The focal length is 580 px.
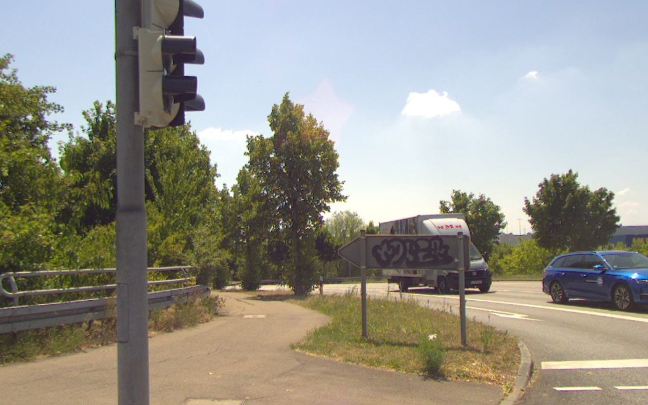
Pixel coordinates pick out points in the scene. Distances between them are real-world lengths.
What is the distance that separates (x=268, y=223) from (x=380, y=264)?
15.8 m

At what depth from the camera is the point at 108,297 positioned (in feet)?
28.7

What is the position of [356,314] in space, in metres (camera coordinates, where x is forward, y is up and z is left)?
(10.27, -1.91, -0.56)

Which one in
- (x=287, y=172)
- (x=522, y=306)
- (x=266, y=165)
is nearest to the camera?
(x=522, y=306)

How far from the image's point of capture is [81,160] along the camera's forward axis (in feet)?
62.7

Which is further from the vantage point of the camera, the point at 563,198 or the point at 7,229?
the point at 563,198

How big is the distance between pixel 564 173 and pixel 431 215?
28.2 m

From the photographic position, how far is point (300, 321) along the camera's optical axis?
446 inches

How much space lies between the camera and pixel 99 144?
18.4 meters

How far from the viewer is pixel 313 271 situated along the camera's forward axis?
24534 mm

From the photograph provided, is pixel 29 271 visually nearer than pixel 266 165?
Yes

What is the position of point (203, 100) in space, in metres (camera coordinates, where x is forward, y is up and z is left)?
(4.70, 0.80, 0.98)

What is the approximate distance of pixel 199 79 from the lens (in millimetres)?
4146

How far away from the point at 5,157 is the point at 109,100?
11299 millimetres

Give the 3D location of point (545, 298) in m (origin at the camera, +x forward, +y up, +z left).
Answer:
(18.46, -2.87, -6.83)

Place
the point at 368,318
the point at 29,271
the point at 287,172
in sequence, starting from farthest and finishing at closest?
the point at 287,172 > the point at 368,318 > the point at 29,271

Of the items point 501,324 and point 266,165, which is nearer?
point 501,324

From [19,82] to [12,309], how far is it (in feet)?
16.5

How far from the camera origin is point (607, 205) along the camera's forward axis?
4791cm

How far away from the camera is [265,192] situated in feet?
79.3

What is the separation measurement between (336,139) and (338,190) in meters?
2.31

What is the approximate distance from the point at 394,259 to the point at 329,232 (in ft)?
218

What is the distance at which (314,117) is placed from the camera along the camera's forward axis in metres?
25.5
